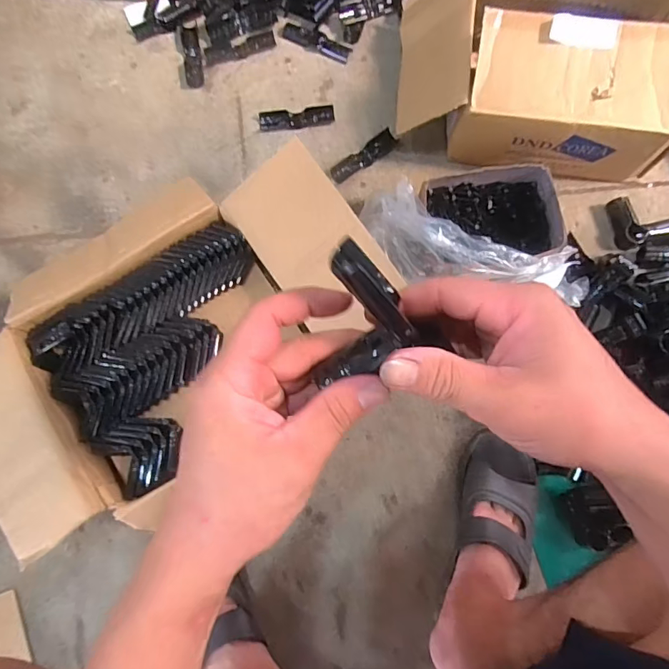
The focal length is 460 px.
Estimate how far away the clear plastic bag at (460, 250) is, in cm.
64.8
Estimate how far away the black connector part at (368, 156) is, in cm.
78.6
